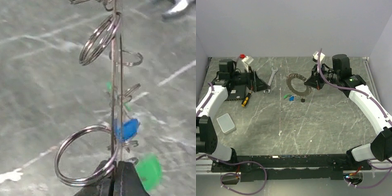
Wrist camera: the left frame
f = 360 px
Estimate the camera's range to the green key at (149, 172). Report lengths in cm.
Maybe 39.5 cm.
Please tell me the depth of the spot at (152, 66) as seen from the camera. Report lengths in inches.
Somewhere near 17.3 in.
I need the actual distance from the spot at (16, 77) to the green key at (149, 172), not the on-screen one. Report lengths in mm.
I get 217 mm.
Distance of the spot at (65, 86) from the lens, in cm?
46.4 cm from the camera.
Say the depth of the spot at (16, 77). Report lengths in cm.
48.9 cm.
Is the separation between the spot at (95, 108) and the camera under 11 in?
No
